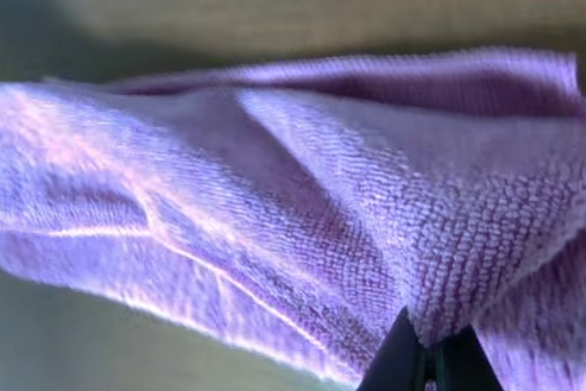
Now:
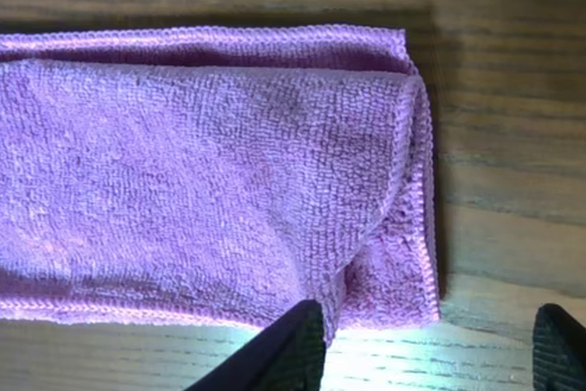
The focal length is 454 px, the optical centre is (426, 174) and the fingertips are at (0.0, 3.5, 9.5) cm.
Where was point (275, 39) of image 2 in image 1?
[424, 69]
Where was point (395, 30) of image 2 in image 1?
[563, 54]
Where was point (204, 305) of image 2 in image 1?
[325, 329]
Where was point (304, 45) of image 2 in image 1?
[456, 75]
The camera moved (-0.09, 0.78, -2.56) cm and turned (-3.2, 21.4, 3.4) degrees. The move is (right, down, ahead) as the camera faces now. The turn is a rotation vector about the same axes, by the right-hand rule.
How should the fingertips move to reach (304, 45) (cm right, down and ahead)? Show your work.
Match in image 1: (456, 75)
Lens distortion: small
With the camera's turn undone = (456, 75) rotated by (3.2, -21.4, -3.4) degrees = (274, 46)
Disparity in x = 274 - 304 = -30 px
Pixels from centre = 274 - 426 = -152 px
Depth = (focal length * move right - pixels from centre * move ahead) / disparity = (454 * (-0.09) - (-152) * (-2.56)) / (-30) = (-40.86 - 389.12) / (-30) = -429.98 / (-30) = 14.3 cm
Right of the camera = (x - centre x) * depth / focal length = (304 - 426) * 14.3 / 454 = -3.8 cm
Down from the camera = (y - centre y) * depth / focal length = (45 - 174) * 14.3 / 454 = -4.1 cm
From the fingertips = (right, down, depth) - fingertips = (-3.8, -4.1, 14.3) - (0.0, 3.5, 9.5) = (-3.8, -7.6, 4.8) cm
Between the fingers? no
